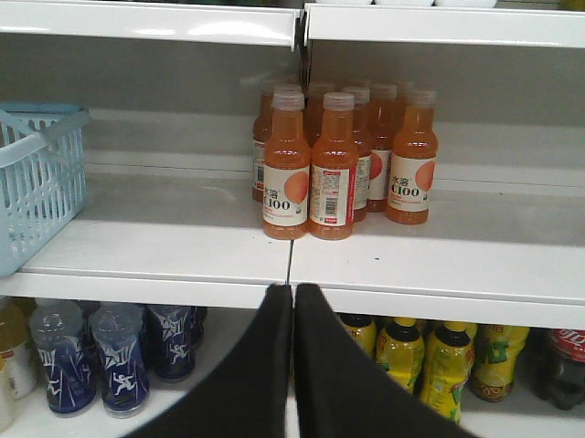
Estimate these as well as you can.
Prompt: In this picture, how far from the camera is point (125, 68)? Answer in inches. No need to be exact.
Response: around 31 inches

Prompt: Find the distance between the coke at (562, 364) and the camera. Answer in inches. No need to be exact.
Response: around 28 inches

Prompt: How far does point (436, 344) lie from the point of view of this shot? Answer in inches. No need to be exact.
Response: around 25 inches

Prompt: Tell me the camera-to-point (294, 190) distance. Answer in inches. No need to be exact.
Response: around 24 inches

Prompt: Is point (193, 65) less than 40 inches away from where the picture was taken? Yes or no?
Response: yes

